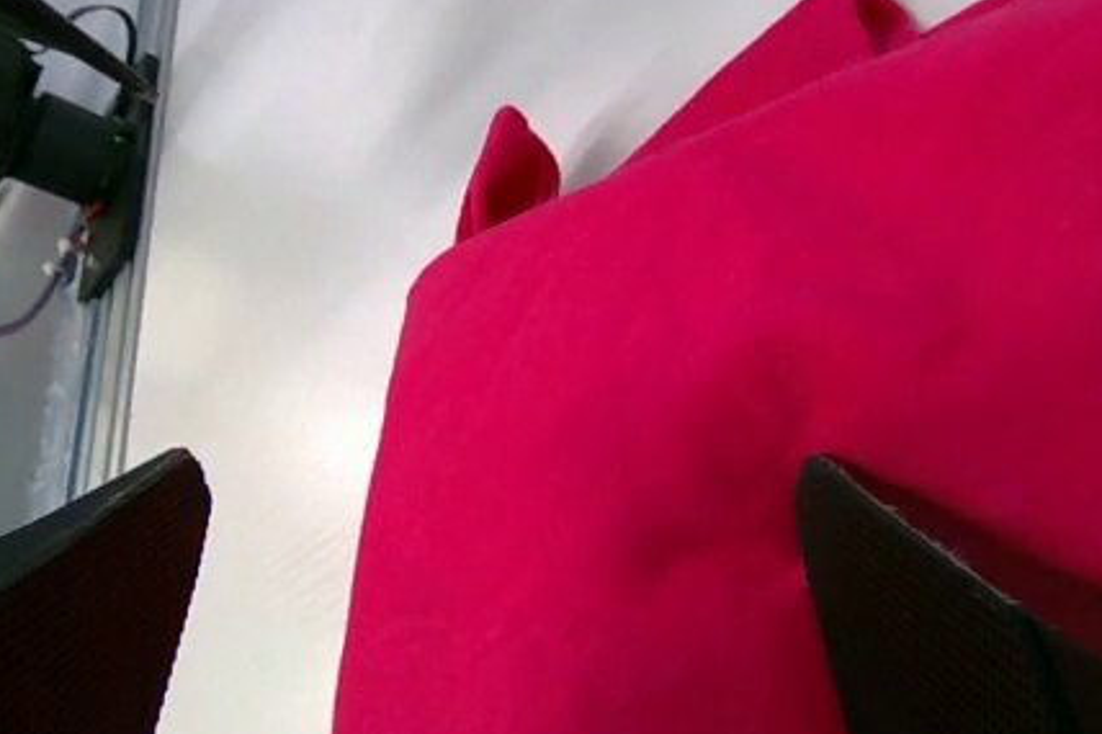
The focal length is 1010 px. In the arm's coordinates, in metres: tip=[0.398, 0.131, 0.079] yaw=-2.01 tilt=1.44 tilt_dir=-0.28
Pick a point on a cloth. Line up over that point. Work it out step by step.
Cloth: pixel (843, 258)
Spot straight below the gripper: (631, 528)
Gap right in the picture ≈ 0.047 m
Gap up in the picture ≈ 0.030 m
Picture right, in the arm's axes = (cos(yaw), sin(yaw)) = (cos(-2.01), sin(-2.01)) = (-0.425, -0.905)
Picture up, in the arm's axes = (-sin(yaw), cos(yaw)) = (0.905, -0.425)
Move = gap right × picture right + gap up × picture up = 0.047 × (-0.425, -0.905) + 0.030 × (0.905, -0.425) = (0.007, -0.055) m
New position = tip + move = (0.398, 0.131) + (0.007, -0.055) = (0.405, 0.076) m
Length of the move = √(0.007² + (-0.055)²) = 0.055 m
Lined up before the move (within 0.02 m)? 0.055 ≥ 0.02, so no
